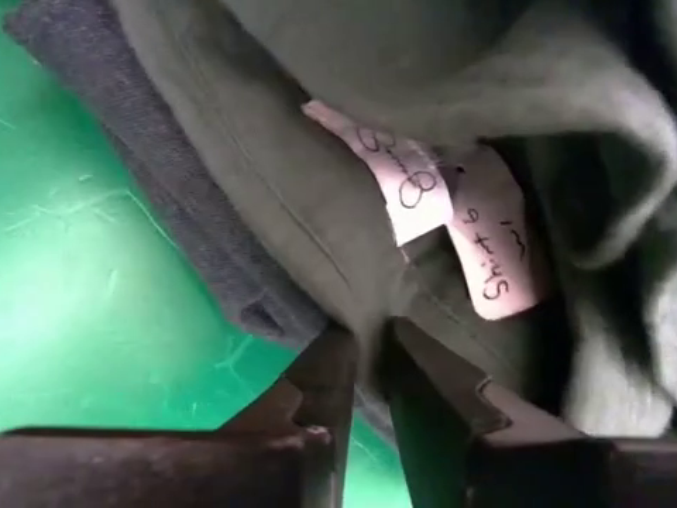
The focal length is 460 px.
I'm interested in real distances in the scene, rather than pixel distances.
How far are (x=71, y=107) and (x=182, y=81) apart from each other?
0.208 feet

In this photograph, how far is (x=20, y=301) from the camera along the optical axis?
0.383 feet

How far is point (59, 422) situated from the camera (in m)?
0.12

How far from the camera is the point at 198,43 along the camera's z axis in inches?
3.68

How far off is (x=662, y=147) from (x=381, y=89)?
5.3cm

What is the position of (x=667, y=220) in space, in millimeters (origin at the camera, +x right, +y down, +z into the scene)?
(68, -7, 98)

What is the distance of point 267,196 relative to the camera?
9.7 centimetres

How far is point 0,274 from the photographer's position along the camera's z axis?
116mm

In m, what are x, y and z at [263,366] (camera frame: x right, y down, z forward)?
(-0.025, 0.036, 0.146)

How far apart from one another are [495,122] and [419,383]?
50 millimetres

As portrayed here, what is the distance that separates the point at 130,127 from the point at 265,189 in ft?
0.12

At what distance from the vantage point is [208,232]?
11.4cm

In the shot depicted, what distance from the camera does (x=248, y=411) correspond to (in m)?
0.06

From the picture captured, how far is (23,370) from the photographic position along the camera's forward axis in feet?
0.37

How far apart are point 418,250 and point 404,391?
0.04m

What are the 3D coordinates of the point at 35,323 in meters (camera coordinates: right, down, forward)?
(-0.081, 0.019, 0.117)

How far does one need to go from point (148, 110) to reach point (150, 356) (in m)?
0.07

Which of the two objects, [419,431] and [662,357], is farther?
[662,357]

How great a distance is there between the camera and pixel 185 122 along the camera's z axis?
9.6 centimetres

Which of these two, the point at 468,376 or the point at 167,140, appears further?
the point at 167,140

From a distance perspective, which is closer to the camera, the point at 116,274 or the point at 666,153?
the point at 666,153
